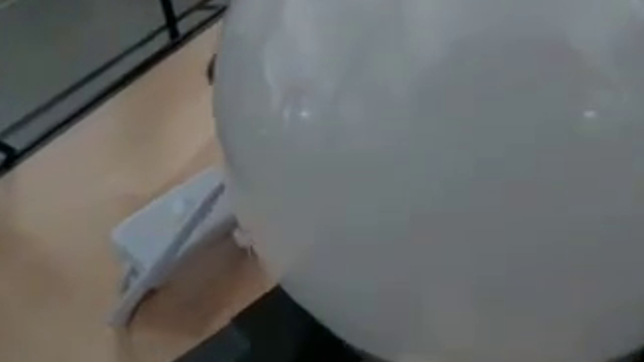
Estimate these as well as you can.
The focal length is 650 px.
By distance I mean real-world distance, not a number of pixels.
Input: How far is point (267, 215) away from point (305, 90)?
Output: Somewhere around 1.4 centimetres.
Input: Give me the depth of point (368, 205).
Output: Looks like 5.8 centimetres.
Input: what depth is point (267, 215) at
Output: Roughly 6.6 centimetres from the viewpoint.
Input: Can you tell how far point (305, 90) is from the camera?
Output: It's about 6.1 centimetres away.
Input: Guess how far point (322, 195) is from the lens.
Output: Depth: 6.1 centimetres.
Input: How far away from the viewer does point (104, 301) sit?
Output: Depth: 28.3 centimetres.
